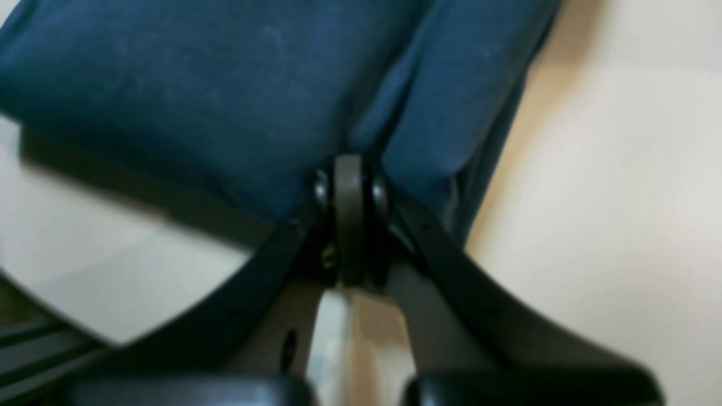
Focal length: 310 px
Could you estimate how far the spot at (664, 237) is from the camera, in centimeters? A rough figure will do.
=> 13 cm
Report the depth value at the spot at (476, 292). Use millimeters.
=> 61 mm
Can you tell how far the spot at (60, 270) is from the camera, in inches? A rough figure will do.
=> 5 in
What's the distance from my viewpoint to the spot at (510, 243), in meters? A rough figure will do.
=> 0.13 m
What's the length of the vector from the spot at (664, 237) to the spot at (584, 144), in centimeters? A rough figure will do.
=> 5 cm
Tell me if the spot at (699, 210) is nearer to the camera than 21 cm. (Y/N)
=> Y
